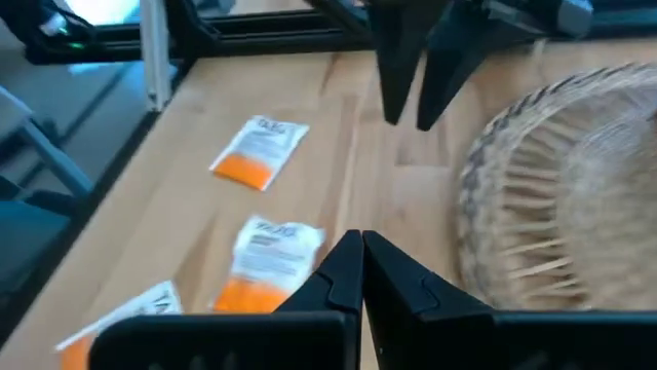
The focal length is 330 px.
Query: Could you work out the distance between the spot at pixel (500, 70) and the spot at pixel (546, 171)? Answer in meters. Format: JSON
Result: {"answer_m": 0.138}
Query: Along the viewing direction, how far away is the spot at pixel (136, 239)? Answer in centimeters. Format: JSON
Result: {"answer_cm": 27.6}
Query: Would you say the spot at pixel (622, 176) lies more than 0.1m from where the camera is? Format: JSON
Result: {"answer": true}
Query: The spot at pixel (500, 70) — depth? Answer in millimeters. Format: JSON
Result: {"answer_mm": 343}
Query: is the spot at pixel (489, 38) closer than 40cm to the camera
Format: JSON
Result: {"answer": true}
